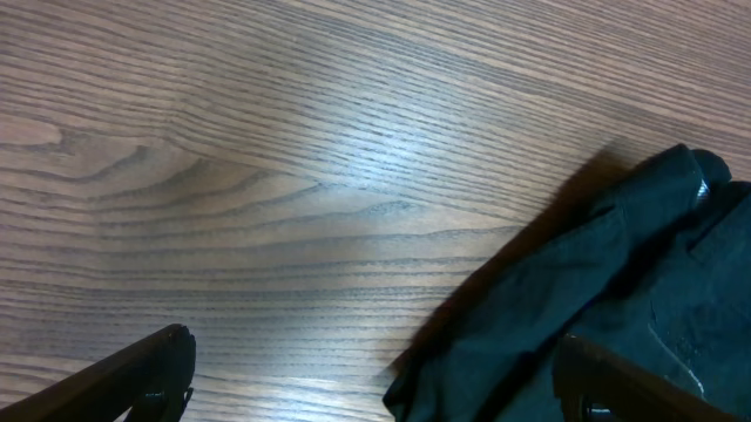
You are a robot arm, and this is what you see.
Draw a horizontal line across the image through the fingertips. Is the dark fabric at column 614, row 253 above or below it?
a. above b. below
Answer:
a
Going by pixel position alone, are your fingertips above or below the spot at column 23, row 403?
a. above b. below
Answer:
a
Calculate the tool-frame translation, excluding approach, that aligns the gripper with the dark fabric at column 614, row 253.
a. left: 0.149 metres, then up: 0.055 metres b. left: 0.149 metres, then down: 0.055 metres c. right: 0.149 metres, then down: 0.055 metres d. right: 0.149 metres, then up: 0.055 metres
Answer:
c
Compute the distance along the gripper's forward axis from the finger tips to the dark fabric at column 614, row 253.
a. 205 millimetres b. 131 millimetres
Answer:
b
